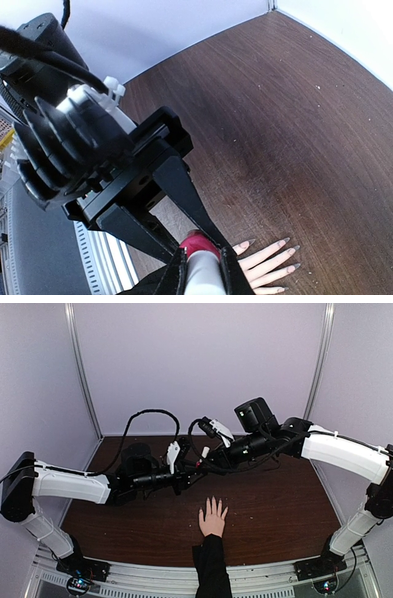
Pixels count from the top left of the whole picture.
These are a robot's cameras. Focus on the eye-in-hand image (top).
### So how far away from us is the bottle near [197, 244] in this picture? Measure in centimetres. Roughly is fine. Don't use digits.
ten centimetres

